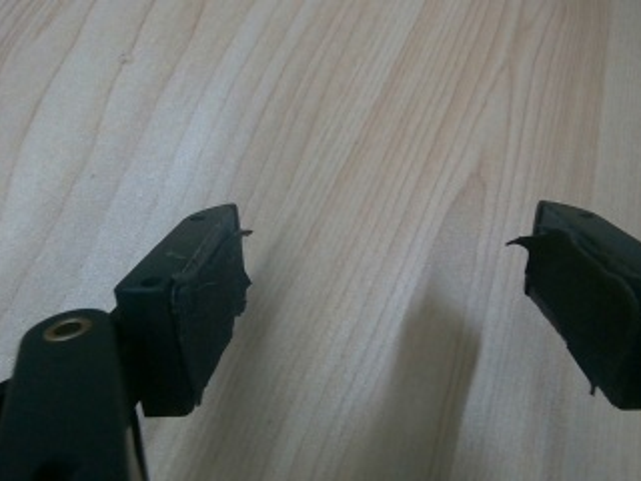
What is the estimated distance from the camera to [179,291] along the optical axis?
70 millimetres

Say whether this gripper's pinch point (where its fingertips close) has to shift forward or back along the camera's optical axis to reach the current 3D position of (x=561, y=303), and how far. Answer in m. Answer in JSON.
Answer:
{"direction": "back", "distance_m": 0.021}

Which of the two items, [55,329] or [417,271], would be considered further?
[417,271]

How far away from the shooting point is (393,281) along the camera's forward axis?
0.385 feet

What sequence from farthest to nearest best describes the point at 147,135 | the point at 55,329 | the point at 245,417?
1. the point at 147,135
2. the point at 245,417
3. the point at 55,329

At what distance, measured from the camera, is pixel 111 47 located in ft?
0.452

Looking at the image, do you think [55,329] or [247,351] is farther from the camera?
[247,351]

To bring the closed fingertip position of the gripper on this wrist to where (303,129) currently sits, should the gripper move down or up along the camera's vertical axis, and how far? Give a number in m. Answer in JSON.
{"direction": "up", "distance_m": 0.029}

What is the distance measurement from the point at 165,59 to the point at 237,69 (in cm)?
2.2

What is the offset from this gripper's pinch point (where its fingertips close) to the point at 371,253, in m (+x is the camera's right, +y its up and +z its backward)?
(0.000, -0.008, -0.013)

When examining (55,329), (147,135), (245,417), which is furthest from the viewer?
(147,135)

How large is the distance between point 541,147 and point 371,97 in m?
0.061

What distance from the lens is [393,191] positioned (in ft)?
0.422

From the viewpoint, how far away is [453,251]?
12.3cm

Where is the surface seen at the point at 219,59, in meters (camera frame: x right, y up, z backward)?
(-0.032, 0.057, -0.141)

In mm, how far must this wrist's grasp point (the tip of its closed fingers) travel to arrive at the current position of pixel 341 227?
17

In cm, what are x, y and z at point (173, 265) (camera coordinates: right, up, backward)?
(-2.4, -0.4, -7.5)

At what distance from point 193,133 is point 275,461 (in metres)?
0.090

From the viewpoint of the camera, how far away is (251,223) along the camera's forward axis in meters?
0.120

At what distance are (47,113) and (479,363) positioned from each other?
5.35 inches

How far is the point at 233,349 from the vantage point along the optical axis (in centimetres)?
10.6

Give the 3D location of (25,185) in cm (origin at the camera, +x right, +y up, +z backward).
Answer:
(-7.5, 1.4, -11.7)

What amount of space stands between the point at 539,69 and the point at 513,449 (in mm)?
133

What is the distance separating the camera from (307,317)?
111mm

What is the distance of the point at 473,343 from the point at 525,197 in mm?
52

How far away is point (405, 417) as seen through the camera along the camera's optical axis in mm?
104

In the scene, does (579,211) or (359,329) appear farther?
(359,329)
